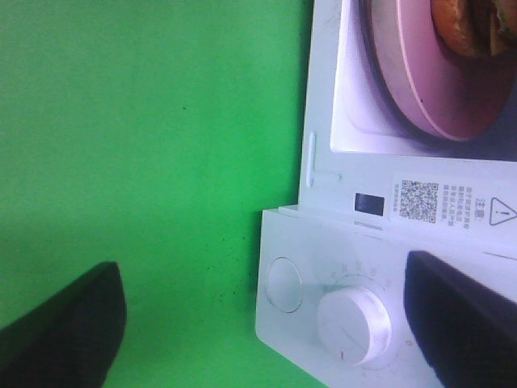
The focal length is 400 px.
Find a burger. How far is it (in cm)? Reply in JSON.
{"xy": [472, 29], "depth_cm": 31.0}
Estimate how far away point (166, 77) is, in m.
0.251
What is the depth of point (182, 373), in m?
0.279
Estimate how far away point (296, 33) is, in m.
0.312
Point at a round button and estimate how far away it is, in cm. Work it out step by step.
Position in the image: (283, 284)
Endpoints: (283, 257), (283, 312)
Size in the image = 312 − 257 = 55 px
Actual size ≈ 3.6 cm
Depth = focal length × actual size / size in the image = 400 × 3.6 / 55 = 26.2 cm
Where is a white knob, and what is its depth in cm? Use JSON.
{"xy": [354, 322], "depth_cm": 20.6}
